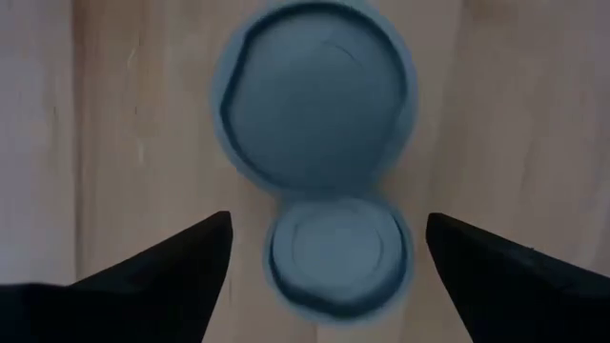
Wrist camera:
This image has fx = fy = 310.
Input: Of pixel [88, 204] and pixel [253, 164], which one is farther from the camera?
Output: pixel [88, 204]
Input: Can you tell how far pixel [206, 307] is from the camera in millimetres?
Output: around 85mm
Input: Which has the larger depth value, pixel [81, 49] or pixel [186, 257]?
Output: pixel [81, 49]
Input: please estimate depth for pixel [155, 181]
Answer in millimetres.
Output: around 162mm
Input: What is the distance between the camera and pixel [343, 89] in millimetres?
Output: around 101mm
